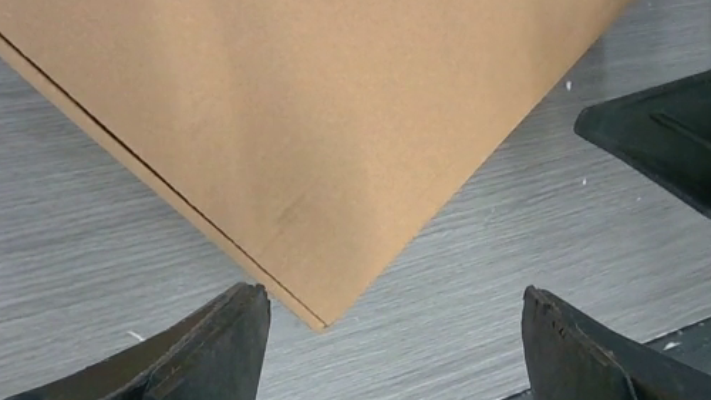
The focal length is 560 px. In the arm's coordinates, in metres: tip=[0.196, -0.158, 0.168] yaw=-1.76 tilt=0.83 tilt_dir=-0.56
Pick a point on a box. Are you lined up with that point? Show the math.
Box: at (302, 60)
Going straight down, the gripper lands at: (311, 249)
Gap right in the picture ≈ -0.003 m
Gap up in the picture ≈ 0.077 m
Picture right, in the arm's axes = (cos(yaw), sin(yaw)) = (cos(-1.76), sin(-1.76)) = (-0.188, -0.982)
Picture up, in the arm's axes = (-sin(yaw), cos(yaw)) = (0.982, -0.188)
Move = gap right · picture right + gap up · picture up = -0.003 · (-0.188, -0.982) + 0.077 · (0.982, -0.188) = (0.076, -0.012) m
Target = tip + move = (0.196, -0.158) + (0.076, -0.012) = (0.272, -0.170) m
Length of the move = √(0.076² + (-0.012)²) = 0.077 m
Lined up (within 0.02 m)? 0.077 ≥ 0.02, so no
